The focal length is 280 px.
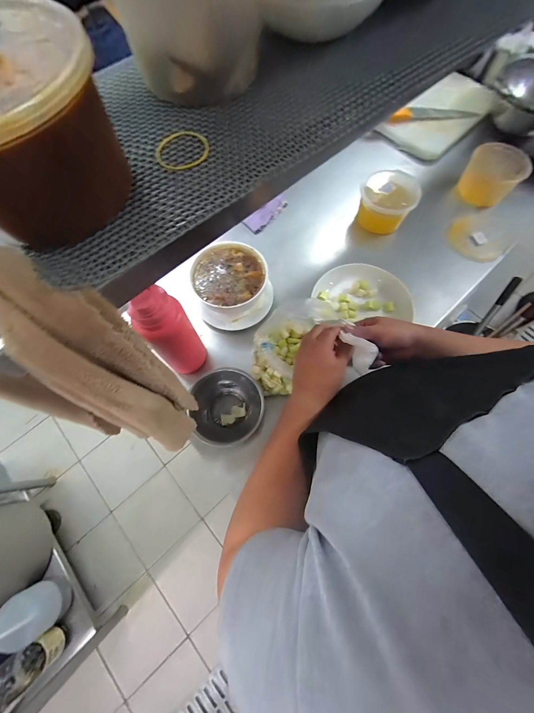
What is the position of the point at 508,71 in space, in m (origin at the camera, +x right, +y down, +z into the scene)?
(0.759, -0.893, 0.865)

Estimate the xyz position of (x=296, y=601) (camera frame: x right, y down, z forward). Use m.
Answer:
(0.017, 0.138, 0.155)

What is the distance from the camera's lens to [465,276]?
886mm

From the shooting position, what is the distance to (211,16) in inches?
10.05

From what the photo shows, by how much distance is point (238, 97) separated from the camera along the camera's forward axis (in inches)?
11.05

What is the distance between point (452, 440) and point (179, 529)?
61.48 inches

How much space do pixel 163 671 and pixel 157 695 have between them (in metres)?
0.075

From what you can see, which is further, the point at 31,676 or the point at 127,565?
the point at 127,565

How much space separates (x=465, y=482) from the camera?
16.1 cm

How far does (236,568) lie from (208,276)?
54.5cm

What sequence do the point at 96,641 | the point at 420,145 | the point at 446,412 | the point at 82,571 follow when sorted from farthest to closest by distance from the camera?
the point at 82,571 > the point at 96,641 > the point at 420,145 > the point at 446,412

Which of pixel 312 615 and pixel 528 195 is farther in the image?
pixel 528 195

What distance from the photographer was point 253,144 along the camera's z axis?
0.840 feet

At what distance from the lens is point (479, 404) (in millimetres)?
347

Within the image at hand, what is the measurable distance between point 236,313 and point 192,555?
129.2 cm

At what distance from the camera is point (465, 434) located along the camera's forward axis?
0.190 meters

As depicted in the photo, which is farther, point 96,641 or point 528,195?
point 96,641

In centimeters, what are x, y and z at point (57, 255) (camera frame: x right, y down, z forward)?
(-16.4, -7.9, 21.6)

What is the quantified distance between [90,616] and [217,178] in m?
1.660

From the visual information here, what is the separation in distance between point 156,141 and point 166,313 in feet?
0.744

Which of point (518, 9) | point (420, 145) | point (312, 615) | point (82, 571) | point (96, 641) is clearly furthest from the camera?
point (82, 571)

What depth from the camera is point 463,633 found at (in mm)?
112

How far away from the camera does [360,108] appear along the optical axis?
27.0cm
